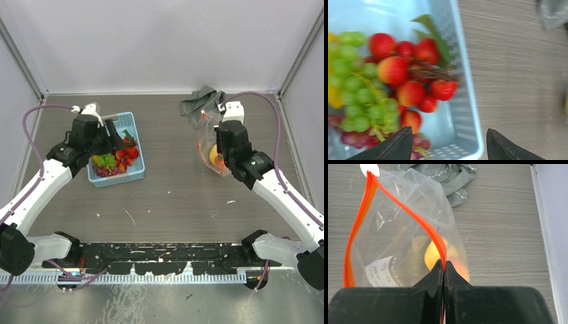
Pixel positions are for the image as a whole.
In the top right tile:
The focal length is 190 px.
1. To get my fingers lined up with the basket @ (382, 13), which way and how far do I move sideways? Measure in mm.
left: 110mm
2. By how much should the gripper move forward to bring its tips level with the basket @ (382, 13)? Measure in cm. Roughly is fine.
23cm
